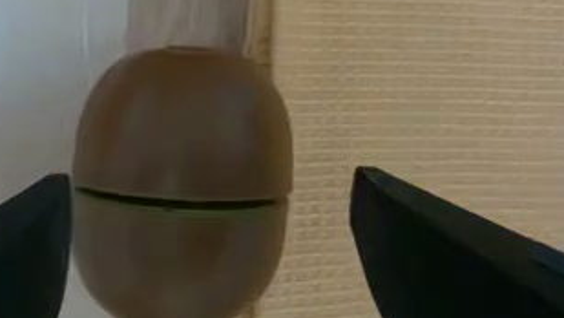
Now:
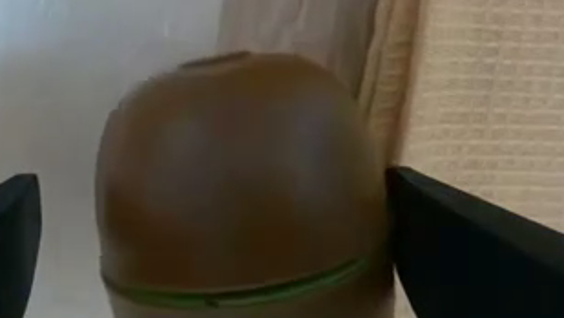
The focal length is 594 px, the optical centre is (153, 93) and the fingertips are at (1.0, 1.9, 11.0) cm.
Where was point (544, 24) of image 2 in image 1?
[374, 21]
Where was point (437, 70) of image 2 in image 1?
[292, 57]
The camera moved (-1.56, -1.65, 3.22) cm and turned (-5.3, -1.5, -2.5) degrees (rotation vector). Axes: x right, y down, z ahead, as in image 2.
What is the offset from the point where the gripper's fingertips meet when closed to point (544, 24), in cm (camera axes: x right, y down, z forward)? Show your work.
Same point in image 1: (374, 21)
Lens distortion: small
Corrected for the turn = (374, 21) rotated by (5.3, 1.5, 2.5) degrees = (400, -26)
Shift in x = 400 - 544 = -144 px
Pixels from centre = 400 - 153 = 247 px
Depth = (focal length × move right - pixels from centre × move ahead) / shift = (594 × (-1.56) - 247 × 3.22) / (-144) = (-926.64 - 795.34) / (-144) = -1721.98 / (-144) = 12.0 cm
Right of the camera = (x - centre x) × depth / focal length = (544 - 153) × 12.0 / 594 = 7.9 cm
Down from the camera = (y - centre y) × depth / focal length = (24 - 93) × 12.0 / 594 = -1.4 cm
Offset = (right, down, depth) - fingertips = (7.9, -1.4, 12.0) - (1.0, 1.9, 11.0) = (6.9, -3.3, 1.0) cm
Is that point where the fingertips would close? no
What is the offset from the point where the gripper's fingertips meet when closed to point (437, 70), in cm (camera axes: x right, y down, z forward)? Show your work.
Same point in image 1: (292, 57)
Lens distortion: small
Corrected for the turn = (292, 57) rotated by (5.3, 1.5, 2.5) degrees = (313, 8)
Shift in x = 313 - 437 = -124 px
Pixels from centre = 313 - 153 = 160 px
Depth = (focal length × move right - pixels from centre × move ahead) / shift = (594 × (-1.56) - 160 × 3.22) / (-124) = (-926.64 - 515.2) / (-124) = -1441.84 / (-124) = 11.6 cm
Right of the camera = (x - centre x) × depth / focal length = (437 - 153) × 11.6 / 594 = 5.5 cm
Down from the camera = (y - centre y) × depth / focal length = (70 - 93) × 11.6 / 594 = -0.4 cm
Offset = (right, down, depth) - fingertips = (5.5, -0.4, 11.6) - (1.0, 1.9, 11.0) = (4.5, -2.3, 0.6) cm
Is that point where the fingertips would close? no
